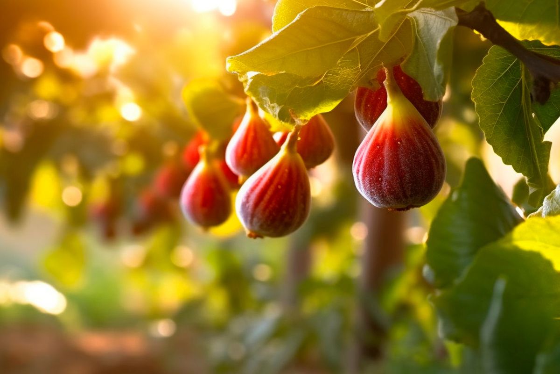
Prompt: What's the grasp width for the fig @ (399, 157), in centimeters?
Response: 4.5

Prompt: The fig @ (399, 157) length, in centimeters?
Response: 7.0

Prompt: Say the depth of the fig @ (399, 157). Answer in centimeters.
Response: 48.3

